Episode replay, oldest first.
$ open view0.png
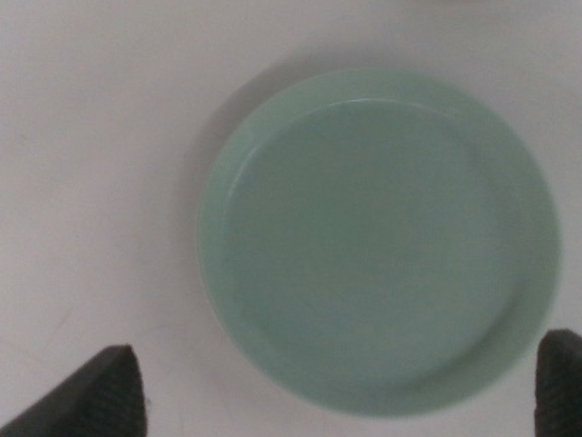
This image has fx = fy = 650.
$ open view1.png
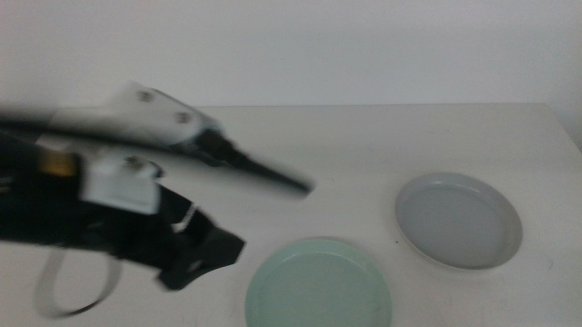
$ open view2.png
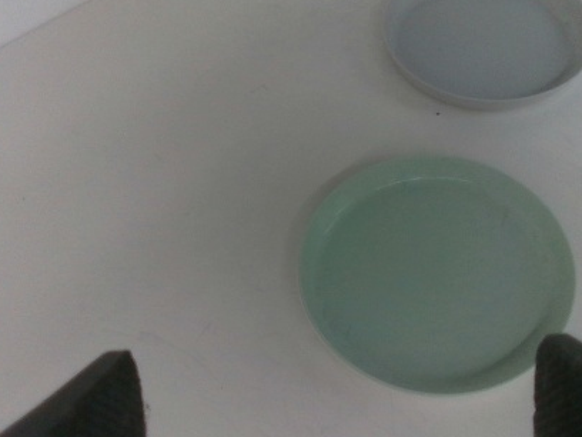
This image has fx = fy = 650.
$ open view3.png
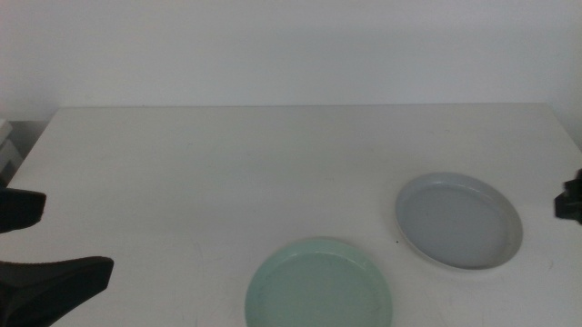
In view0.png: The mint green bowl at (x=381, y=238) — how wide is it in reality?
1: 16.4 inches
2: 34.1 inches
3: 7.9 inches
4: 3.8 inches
3

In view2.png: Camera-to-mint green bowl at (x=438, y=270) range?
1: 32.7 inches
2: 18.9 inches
2

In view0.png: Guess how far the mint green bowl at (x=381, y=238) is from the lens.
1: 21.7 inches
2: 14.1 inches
2

